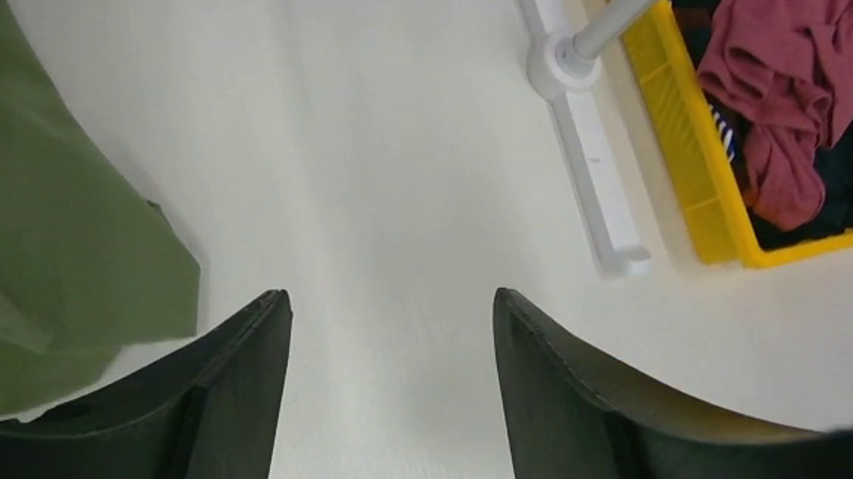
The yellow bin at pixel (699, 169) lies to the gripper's right.
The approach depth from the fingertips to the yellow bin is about 0.271 m.
